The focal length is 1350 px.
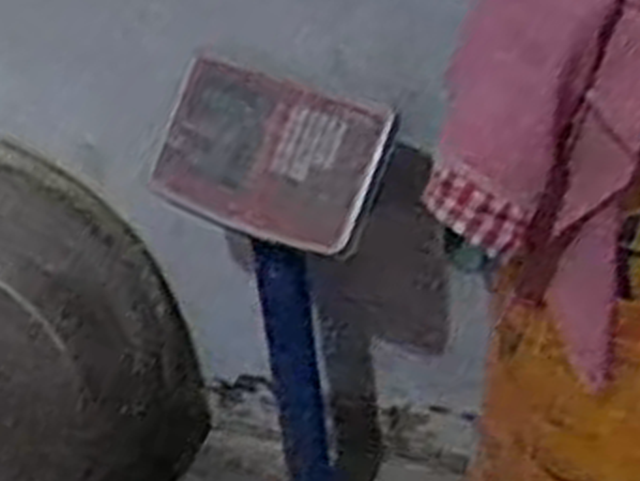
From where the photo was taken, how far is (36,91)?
5.199ft

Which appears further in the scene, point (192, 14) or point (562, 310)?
point (192, 14)

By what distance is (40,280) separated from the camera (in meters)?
1.577

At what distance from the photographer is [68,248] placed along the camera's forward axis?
5.270 feet

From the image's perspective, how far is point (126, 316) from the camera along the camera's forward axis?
165.8 centimetres

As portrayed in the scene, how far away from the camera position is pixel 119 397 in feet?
5.468

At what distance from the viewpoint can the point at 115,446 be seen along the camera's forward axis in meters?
1.695

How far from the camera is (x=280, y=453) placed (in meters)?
1.786

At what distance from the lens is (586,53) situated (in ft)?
3.191

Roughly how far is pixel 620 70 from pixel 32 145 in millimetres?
883

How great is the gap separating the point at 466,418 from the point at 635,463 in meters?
0.591

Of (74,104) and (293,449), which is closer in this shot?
(74,104)

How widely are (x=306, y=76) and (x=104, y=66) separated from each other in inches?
8.96

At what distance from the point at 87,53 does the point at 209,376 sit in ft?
1.546

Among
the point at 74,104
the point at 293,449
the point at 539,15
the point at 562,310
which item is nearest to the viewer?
the point at 539,15

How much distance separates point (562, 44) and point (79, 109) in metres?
0.740

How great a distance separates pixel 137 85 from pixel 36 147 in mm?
204

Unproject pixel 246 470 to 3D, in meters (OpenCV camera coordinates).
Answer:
(-0.098, 0.307, 1.785)

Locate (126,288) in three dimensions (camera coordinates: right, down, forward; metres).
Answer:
(-0.237, 0.059, 1.660)

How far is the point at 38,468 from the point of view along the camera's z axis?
5.493 ft

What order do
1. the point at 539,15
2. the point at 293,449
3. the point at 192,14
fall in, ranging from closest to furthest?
the point at 539,15 → the point at 192,14 → the point at 293,449

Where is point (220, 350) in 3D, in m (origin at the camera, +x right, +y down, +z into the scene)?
(-0.130, 0.143, 1.759)

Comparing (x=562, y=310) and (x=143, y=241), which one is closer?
(x=562, y=310)
